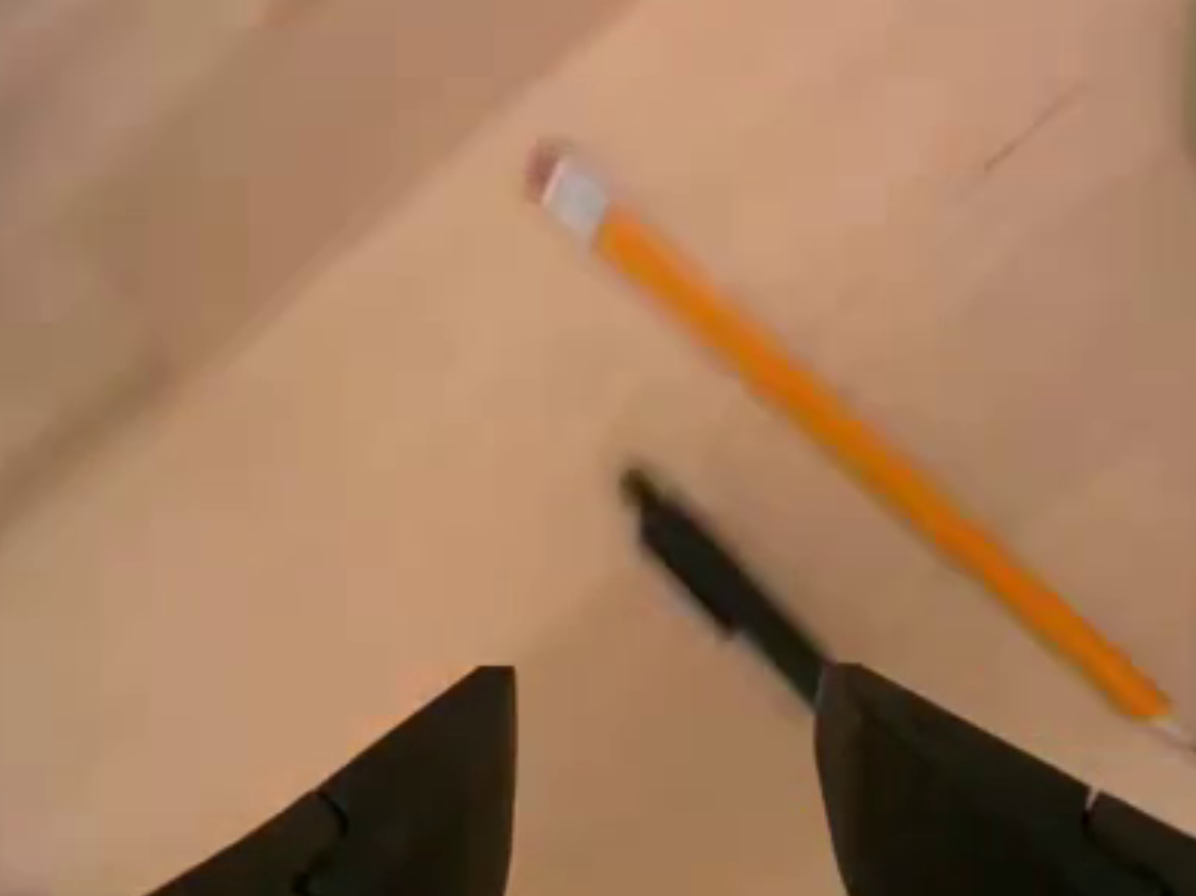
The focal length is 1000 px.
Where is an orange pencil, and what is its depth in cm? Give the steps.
Position in the image: (565, 188)
Endpoints: (535, 162), (1174, 736)
Apparent span = sqrt((1174 - 535)^2 + (736 - 162)^2) = 859 px
True span ≈ 18.5 cm
Depth = focal length * true span / apparent span = 1000 * 18.5 / 859 = 21.5 cm
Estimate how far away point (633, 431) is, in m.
0.218
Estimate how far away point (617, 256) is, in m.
0.213
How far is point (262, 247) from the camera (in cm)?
22.1
